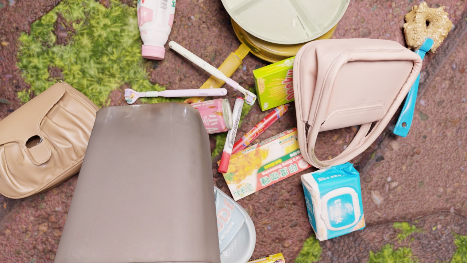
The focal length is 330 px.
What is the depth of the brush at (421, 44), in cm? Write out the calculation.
Edges: (443, 6), (393, 129)
Real span across the line of sight ~ 24.1 cm
Apparent span = sqrt((443 - 393)**2 + (129 - 6)**2) = 133 px
Distance from the camera = focal length * real span / apparent span = 330 * 24.1 / 133 = 59.8 cm
